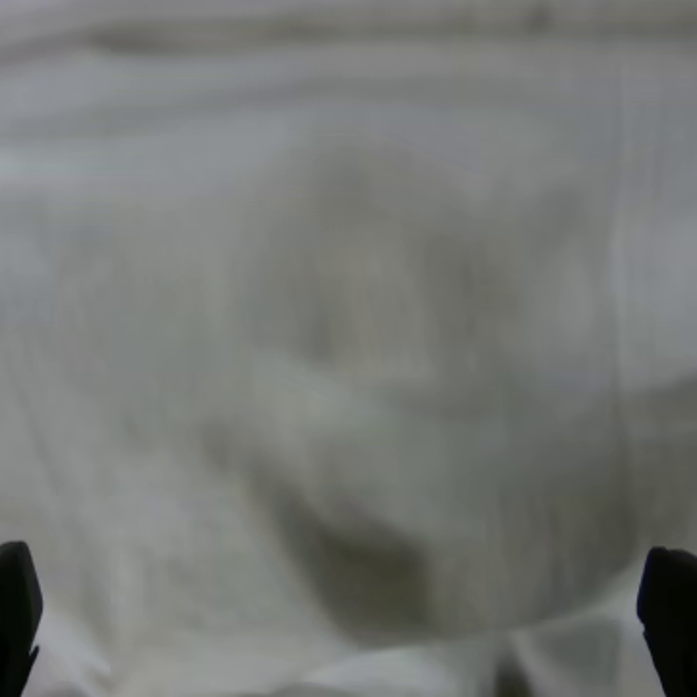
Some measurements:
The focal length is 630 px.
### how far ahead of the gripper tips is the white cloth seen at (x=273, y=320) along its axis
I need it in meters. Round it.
0.05 meters

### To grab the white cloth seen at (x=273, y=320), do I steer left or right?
Left

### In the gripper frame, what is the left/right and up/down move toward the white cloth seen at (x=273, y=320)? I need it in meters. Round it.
0.02 meters left / 0.02 meters up

